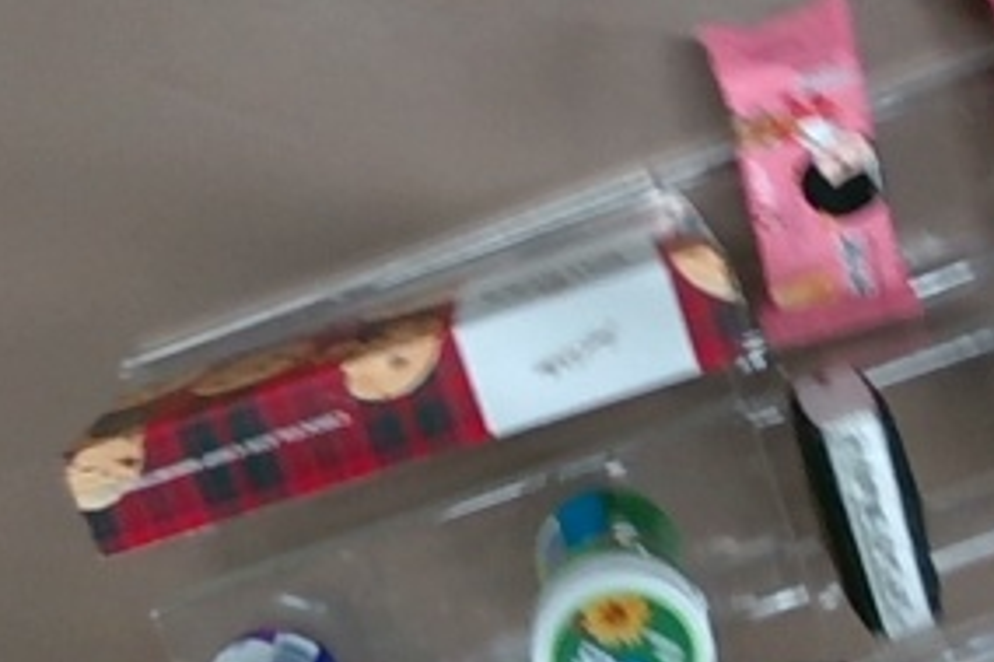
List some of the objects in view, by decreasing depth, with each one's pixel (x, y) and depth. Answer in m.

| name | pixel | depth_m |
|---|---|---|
| red plaid cookie box | [558, 338] | 0.451 |
| small black box | [866, 495] | 0.423 |

